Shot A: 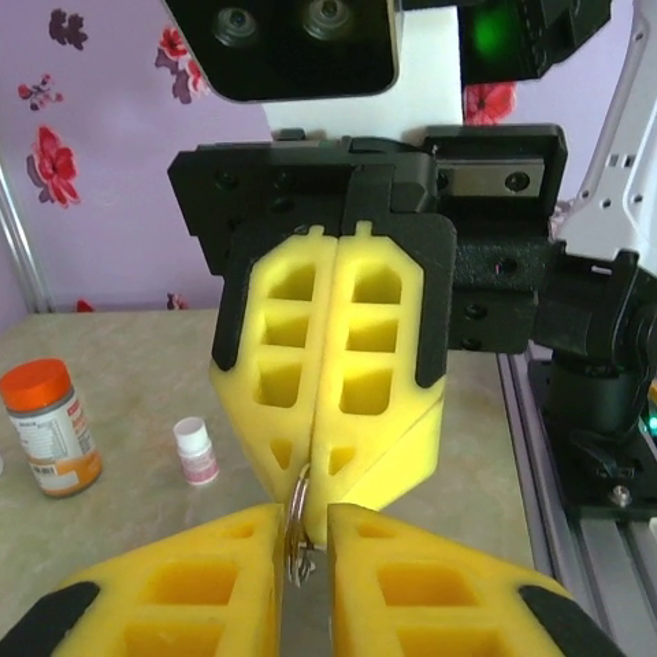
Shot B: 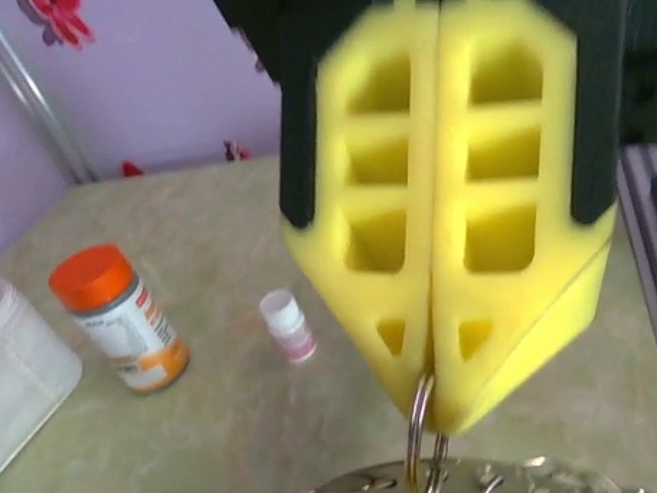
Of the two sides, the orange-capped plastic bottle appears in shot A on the left.
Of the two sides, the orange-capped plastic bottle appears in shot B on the left.
